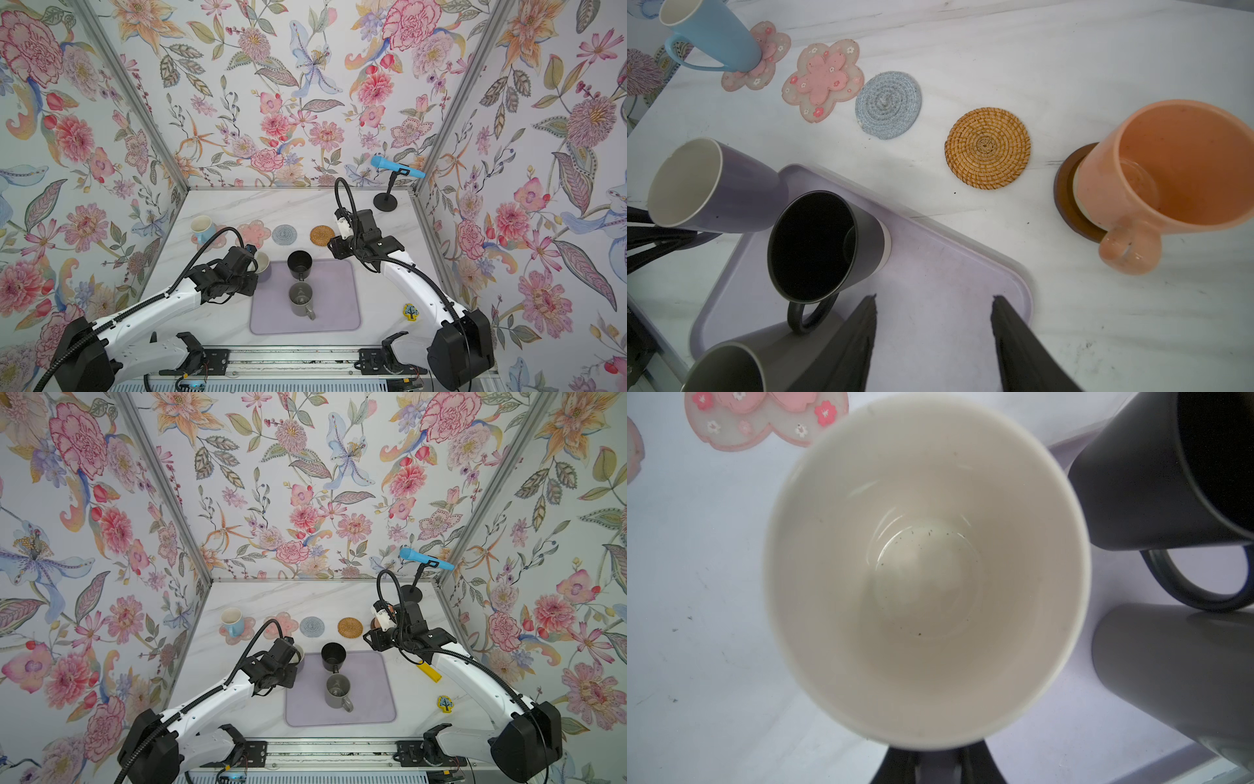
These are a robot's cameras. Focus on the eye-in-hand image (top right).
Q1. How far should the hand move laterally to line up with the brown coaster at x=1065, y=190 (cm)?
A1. Right 15 cm

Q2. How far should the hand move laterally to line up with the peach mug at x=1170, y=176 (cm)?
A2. Right 22 cm

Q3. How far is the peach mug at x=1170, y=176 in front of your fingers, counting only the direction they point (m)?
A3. About 0.13 m

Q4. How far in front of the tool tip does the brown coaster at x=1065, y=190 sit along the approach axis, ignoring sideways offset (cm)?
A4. About 16 cm

